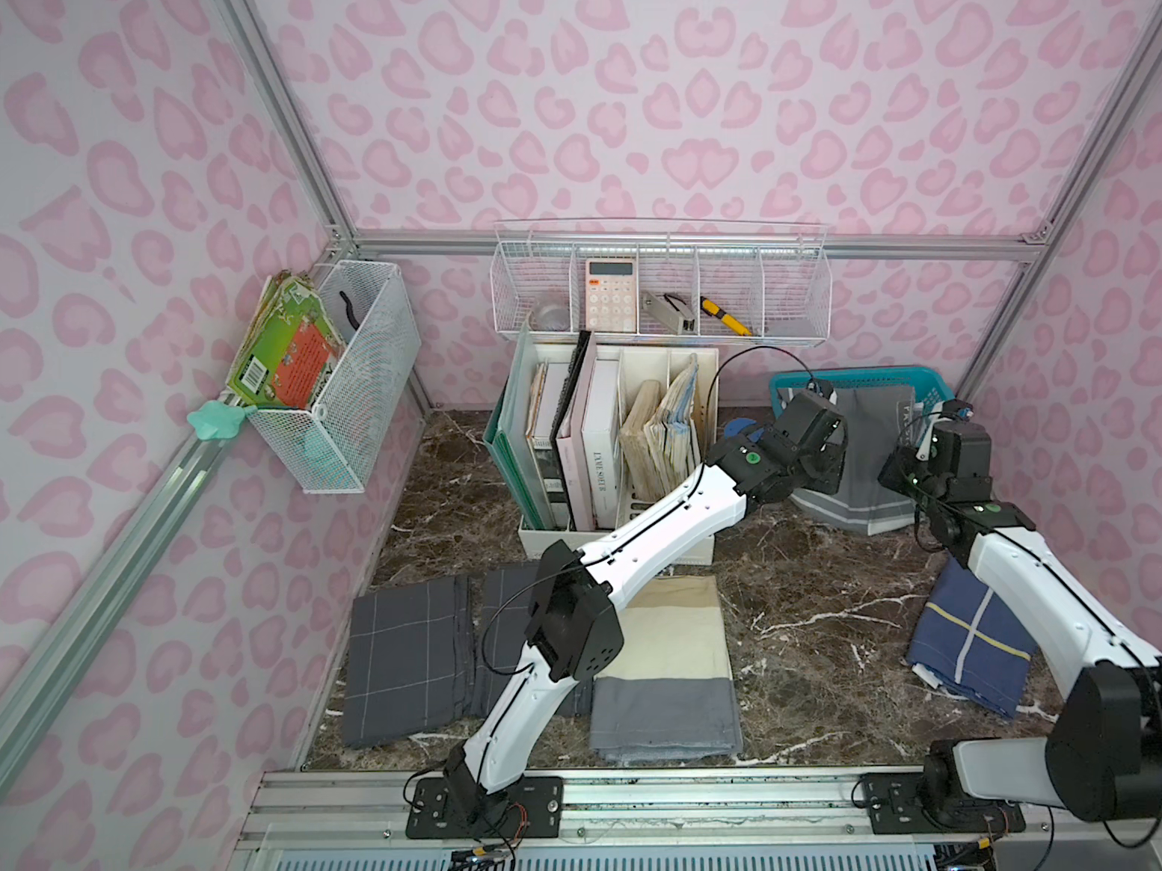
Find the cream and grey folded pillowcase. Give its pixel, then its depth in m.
(670, 696), 0.830 m
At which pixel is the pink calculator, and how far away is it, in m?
(612, 303), 0.966 m
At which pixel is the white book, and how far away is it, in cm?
(600, 430), 83.3 cm
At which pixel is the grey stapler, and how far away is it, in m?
(668, 306), 1.009 m
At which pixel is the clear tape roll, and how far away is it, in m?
(555, 319), 1.000 m
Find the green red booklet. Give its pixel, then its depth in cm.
(291, 345), 74.8 cm
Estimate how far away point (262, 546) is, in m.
0.79
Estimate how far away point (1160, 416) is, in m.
0.79
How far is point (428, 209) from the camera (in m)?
0.94
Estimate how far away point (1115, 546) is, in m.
0.87
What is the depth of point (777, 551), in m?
1.00
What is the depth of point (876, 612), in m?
0.93
